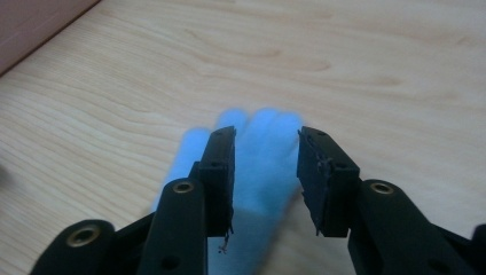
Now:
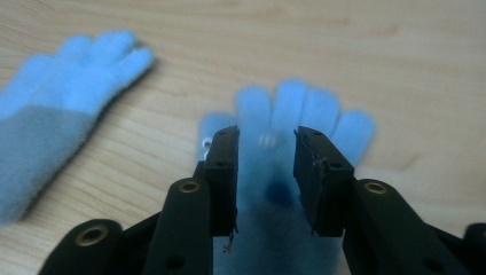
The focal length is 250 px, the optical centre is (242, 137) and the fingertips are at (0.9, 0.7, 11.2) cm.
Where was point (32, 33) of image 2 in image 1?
[182, 99]
